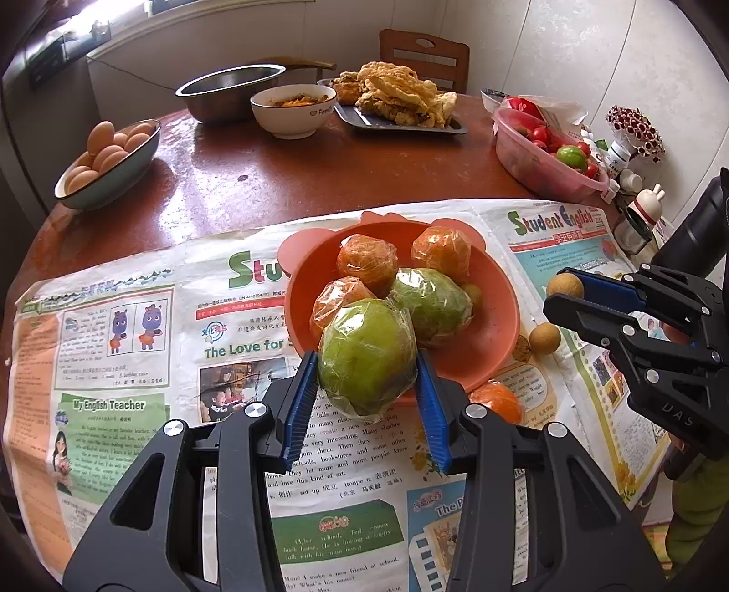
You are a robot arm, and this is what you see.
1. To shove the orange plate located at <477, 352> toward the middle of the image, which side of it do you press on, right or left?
right
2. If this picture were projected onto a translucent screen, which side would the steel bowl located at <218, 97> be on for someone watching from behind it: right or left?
right
